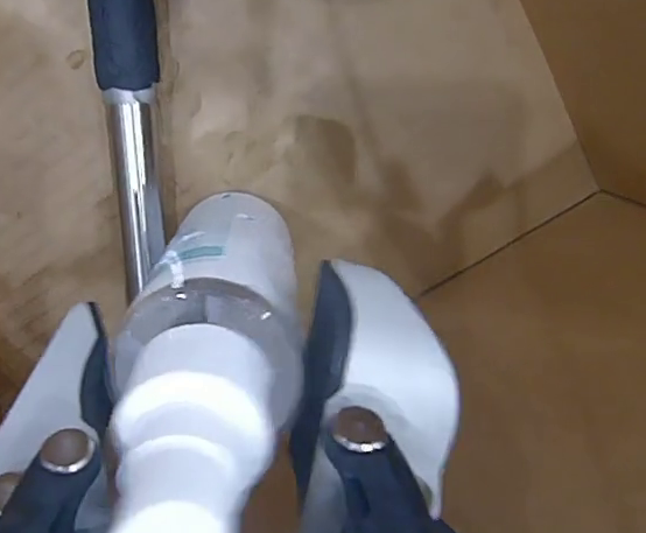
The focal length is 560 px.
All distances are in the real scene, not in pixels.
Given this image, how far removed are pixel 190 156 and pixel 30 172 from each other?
5.6cm

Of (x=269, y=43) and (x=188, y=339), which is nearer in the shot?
(x=188, y=339)

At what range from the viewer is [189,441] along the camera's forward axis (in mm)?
78

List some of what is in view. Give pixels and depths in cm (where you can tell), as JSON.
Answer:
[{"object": "metal rod", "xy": [121, 19], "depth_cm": 15.3}, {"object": "small clear bottle", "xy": [225, 256]}]

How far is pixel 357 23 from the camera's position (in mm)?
180

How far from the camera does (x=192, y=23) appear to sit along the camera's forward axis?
0.17 meters

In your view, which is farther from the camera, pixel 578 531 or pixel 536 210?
pixel 536 210

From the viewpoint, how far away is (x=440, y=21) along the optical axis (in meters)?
0.18

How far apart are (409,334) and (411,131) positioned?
0.11 metres

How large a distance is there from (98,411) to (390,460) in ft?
0.16

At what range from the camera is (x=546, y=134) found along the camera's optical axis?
20.1 centimetres

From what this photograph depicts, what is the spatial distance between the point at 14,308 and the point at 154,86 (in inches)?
3.98

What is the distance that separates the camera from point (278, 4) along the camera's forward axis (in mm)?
174

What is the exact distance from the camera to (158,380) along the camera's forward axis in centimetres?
8.3

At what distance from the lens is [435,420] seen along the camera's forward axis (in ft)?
0.31

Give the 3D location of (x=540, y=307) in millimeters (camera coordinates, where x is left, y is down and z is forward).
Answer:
(-64, 15, 180)

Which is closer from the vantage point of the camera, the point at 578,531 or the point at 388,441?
the point at 388,441

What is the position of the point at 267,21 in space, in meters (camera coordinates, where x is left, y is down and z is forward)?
(0.018, -0.074, 0.175)
